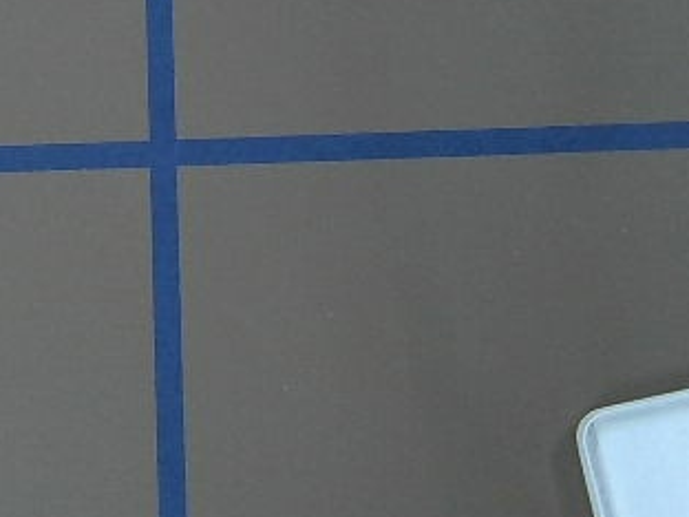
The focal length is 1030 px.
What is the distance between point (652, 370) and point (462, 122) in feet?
0.366

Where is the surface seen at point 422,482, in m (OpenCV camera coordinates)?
(0.027, 0.079, 0.381)

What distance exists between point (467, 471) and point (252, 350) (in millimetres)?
87

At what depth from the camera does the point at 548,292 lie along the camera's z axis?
389mm

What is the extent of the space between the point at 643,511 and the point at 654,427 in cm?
3.0

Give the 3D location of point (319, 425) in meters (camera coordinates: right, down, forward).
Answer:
(-0.010, 0.060, 0.378)

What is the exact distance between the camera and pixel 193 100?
1.233ft

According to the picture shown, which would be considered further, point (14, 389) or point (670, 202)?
point (670, 202)

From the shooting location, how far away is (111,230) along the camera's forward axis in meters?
0.371

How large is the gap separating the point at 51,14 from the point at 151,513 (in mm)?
187

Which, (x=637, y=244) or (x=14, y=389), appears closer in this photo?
(x=14, y=389)

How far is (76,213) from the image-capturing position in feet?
1.213

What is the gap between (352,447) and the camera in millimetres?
379

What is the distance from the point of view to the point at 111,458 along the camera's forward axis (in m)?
0.369

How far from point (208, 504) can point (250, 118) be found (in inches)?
5.53

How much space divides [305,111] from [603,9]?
0.388 ft

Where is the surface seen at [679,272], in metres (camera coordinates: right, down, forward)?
(0.120, 0.004, 0.395)

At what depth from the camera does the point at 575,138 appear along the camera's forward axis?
15.41 inches

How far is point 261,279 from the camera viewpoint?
37.7 cm

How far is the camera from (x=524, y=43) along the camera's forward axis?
1.280ft
